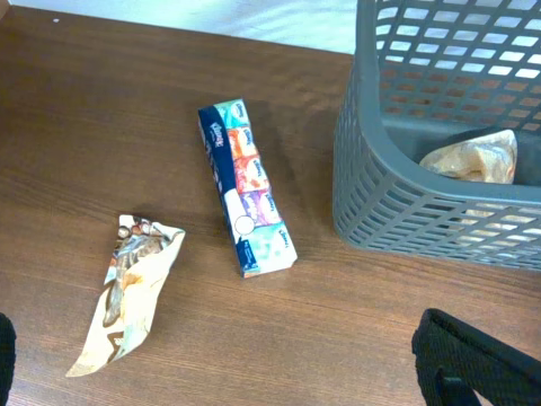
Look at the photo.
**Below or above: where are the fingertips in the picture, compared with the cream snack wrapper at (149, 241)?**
Below.

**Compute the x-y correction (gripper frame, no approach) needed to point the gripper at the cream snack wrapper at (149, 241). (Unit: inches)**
4in to the left / 7in down.

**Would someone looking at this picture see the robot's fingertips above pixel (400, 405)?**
Yes.

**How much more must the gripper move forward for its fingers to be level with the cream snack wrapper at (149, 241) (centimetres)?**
Approximately 34cm.

